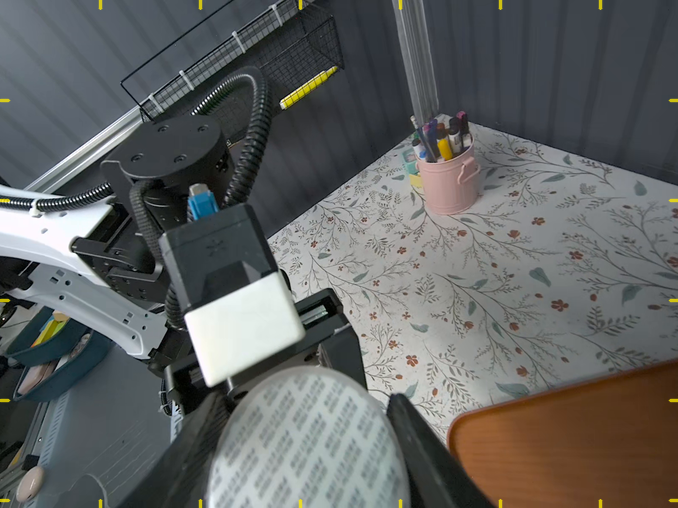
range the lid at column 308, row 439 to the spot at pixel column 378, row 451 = 0.02 meters
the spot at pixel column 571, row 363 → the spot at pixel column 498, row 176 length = 0.33 meters
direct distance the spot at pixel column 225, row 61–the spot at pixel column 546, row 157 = 0.63 meters
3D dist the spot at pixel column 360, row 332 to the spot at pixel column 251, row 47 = 0.56 meters
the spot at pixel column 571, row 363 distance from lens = 0.36 meters
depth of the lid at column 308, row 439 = 0.07 meters
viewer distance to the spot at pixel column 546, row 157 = 0.56 meters
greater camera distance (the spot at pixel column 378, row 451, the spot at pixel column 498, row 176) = the spot at pixel column 498, row 176
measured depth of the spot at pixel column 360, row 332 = 0.49 meters
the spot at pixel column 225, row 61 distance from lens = 0.54 meters
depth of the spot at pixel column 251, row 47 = 0.55 meters
